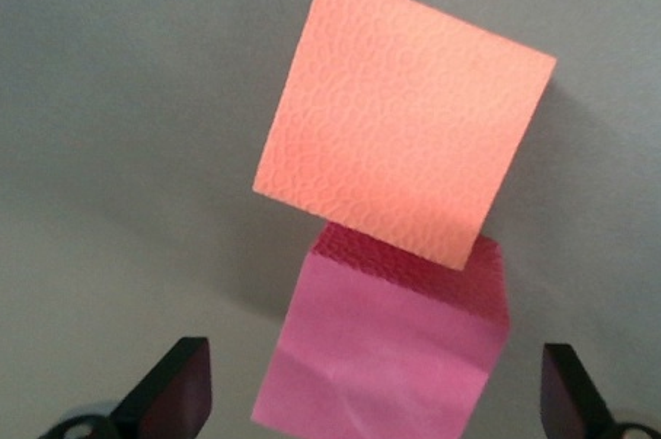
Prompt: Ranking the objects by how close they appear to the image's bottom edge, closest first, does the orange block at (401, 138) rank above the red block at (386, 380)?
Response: no

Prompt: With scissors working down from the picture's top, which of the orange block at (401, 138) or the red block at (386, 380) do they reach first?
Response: the orange block

